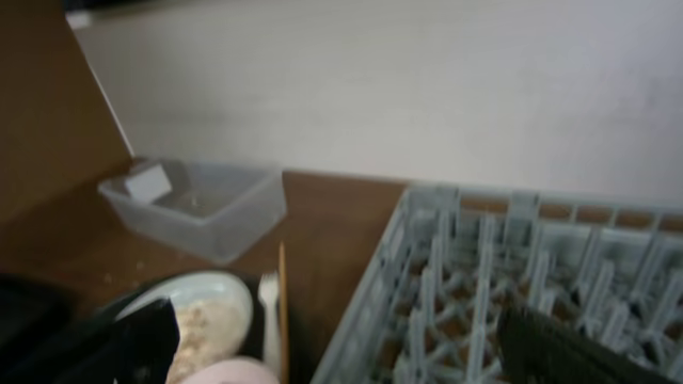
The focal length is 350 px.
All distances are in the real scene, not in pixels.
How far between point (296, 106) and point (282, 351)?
0.492 metres

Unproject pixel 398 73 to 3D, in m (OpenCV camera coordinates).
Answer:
(0.104, -0.205, 0.598)

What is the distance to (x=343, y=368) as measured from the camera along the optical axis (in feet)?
0.958

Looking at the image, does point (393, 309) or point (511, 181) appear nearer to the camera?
point (393, 309)

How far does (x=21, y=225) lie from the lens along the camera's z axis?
77.0cm

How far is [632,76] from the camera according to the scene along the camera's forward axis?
469 millimetres

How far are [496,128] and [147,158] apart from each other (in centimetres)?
94.8

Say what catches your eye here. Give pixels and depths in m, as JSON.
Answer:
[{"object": "rack", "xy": [502, 288], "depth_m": 0.409}]

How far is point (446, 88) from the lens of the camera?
579 mm

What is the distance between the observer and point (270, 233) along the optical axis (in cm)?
60.7

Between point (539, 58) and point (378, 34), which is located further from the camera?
point (378, 34)

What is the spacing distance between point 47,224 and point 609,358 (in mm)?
982

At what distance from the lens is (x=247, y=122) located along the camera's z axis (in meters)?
0.798

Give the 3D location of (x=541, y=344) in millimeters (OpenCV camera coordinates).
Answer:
(45, 34, 76)

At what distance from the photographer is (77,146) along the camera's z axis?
91.0cm

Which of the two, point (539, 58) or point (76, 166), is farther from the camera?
point (76, 166)

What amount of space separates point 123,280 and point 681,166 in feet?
2.831

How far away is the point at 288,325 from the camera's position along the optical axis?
418 millimetres
